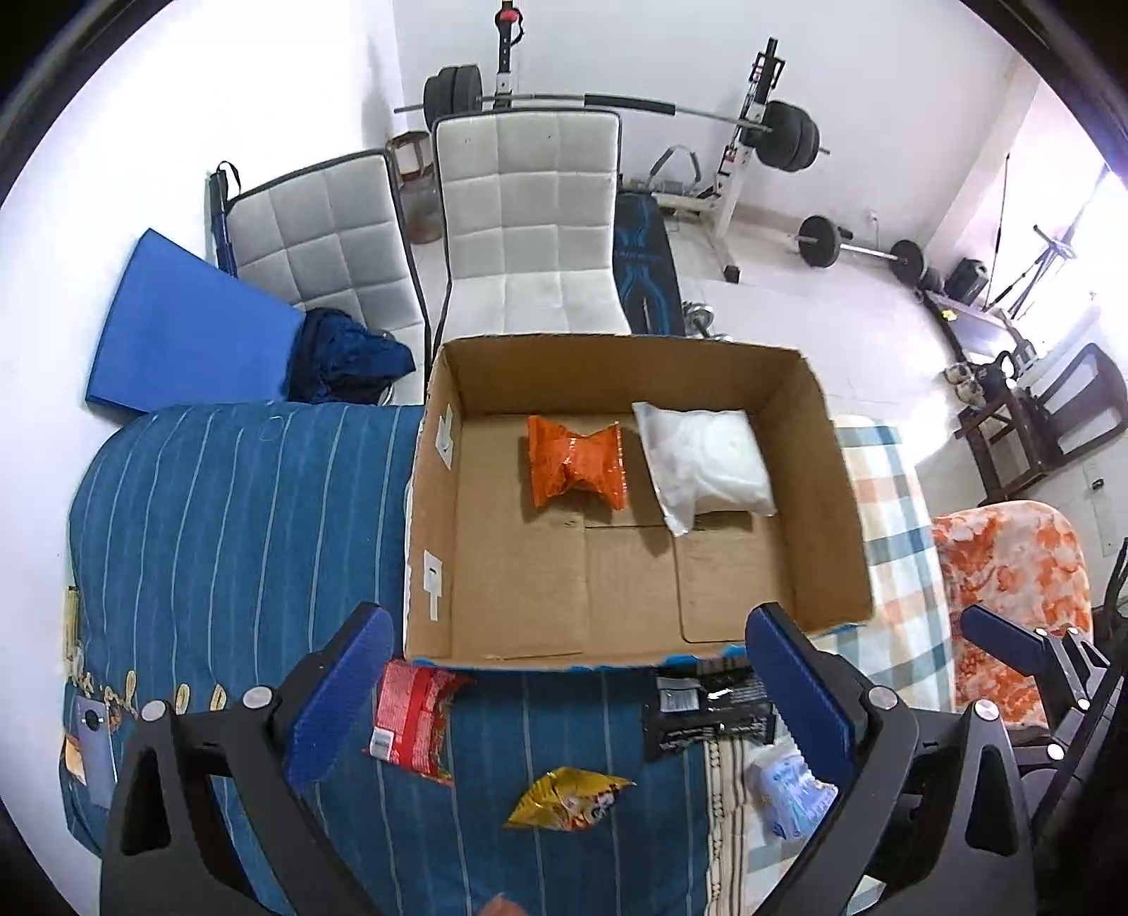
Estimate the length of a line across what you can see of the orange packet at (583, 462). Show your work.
Physical span ~ 8.6 cm
Opposite edges: (528, 461), (623, 463)
Span in the image = sqrt((623 - 528)**2 + (463 - 461)**2) = 95 px
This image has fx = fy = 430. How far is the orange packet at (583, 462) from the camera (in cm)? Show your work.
Depth = focal length * physical span / span in the image = 430 * 8.6 / 95 = 38.9 cm
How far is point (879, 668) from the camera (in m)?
0.338
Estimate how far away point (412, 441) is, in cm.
42.7
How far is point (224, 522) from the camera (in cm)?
36.2
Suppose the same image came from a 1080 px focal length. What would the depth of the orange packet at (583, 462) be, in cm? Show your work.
Depth = focal length * physical span / span in the image = 1080 * 8.6 / 95 = 97.8 cm
